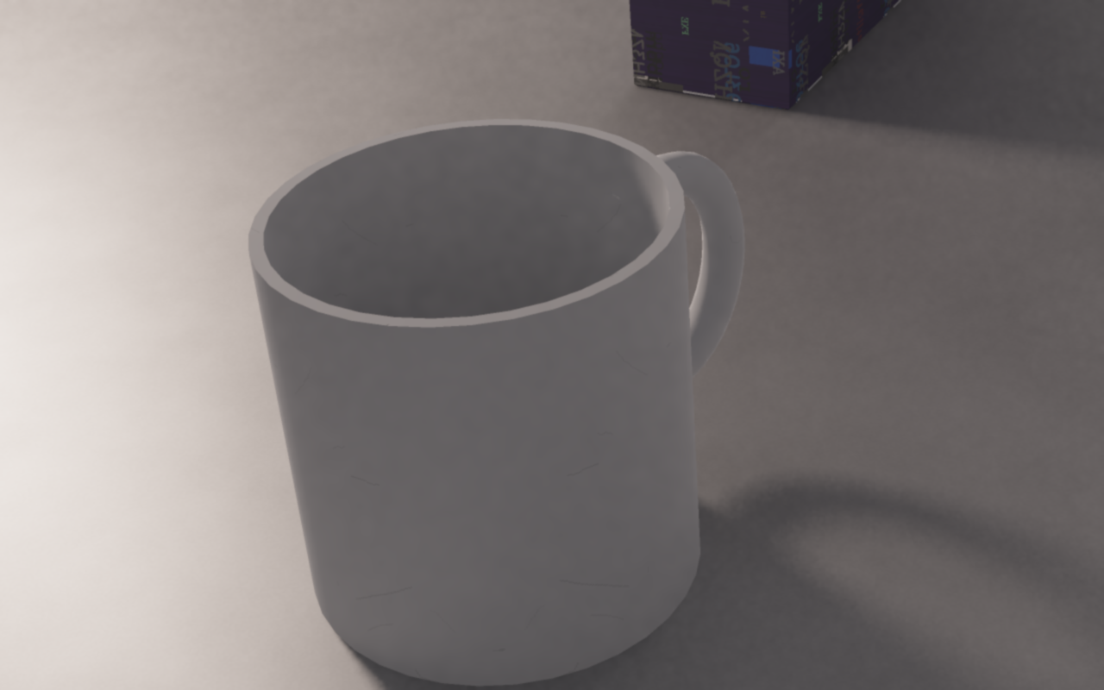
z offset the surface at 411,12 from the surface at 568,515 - 34.4 cm.
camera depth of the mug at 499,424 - 33.2 cm.
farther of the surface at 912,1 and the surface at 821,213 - The surface at 912,1.
